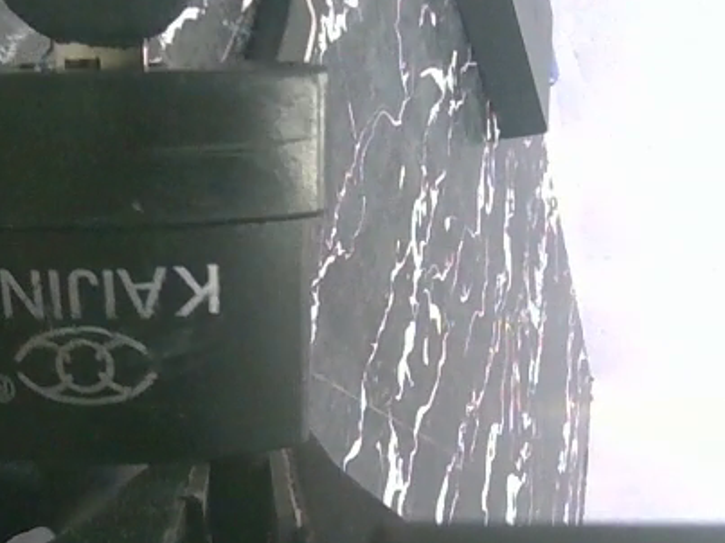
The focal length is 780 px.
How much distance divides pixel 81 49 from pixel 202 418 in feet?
0.154

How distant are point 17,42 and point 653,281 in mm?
641

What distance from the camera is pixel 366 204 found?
0.869 feet

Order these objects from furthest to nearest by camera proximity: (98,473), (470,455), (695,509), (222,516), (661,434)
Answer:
(661,434) > (695,509) > (470,455) > (98,473) > (222,516)

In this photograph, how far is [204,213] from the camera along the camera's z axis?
0.281ft

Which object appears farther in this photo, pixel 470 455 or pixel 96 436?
pixel 470 455

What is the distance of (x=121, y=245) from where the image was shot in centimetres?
8.5

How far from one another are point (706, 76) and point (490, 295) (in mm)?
258

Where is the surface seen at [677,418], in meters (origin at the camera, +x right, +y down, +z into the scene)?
(0.290, 0.138, 0.766)

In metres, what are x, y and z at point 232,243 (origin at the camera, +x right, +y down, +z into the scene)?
(-0.015, -0.003, 0.088)

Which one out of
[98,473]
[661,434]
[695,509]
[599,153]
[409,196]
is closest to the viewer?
[98,473]

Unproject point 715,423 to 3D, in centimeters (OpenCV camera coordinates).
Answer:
(31.7, 14.0, 75.0)

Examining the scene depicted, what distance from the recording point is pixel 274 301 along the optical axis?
93mm

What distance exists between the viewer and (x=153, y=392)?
92 mm

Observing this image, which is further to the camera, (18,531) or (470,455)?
(470,455)

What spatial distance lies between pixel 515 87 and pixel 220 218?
379mm

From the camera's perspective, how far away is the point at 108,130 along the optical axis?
82 mm

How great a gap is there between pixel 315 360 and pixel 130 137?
0.145 meters

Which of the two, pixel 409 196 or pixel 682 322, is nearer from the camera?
pixel 409 196

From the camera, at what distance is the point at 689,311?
0.703 m

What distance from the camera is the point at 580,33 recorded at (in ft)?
1.834

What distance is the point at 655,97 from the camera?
1.900ft

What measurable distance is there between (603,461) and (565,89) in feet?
1.172
